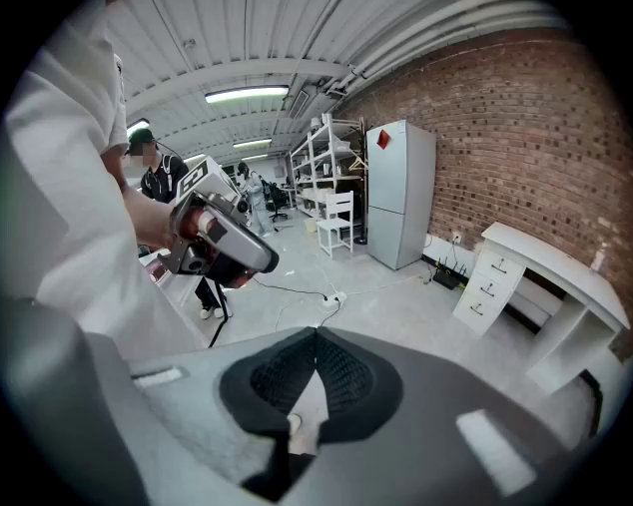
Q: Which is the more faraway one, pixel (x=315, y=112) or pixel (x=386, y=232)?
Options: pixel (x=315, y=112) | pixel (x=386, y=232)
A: pixel (x=315, y=112)
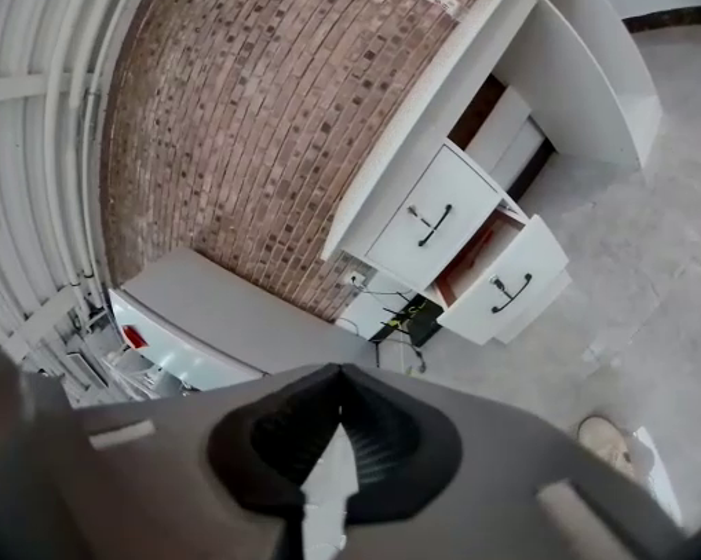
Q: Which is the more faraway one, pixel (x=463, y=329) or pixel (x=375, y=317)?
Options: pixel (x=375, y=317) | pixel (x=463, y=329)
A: pixel (x=375, y=317)
